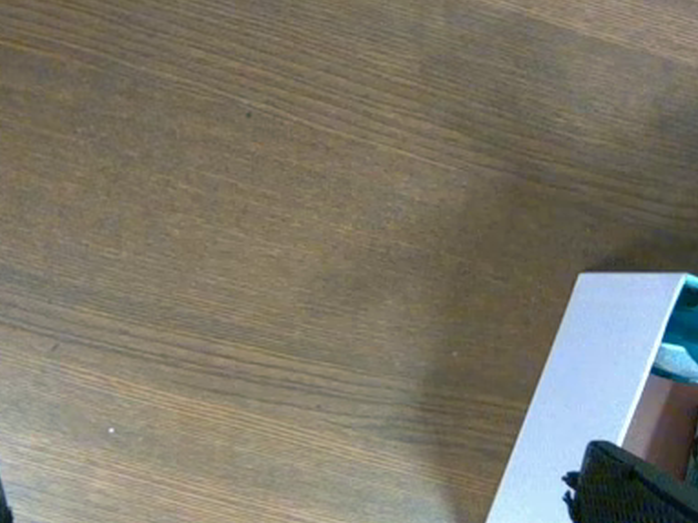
the surface at x=695, y=516 to the surface at x=483, y=456 straight line:
0.313 m
distance from camera to the surface at x=268, y=412:
0.353 m
the surface at x=95, y=465–the surface at x=71, y=62 distance:
0.243 m
distance camera to the surface at x=483, y=456:
0.370 m
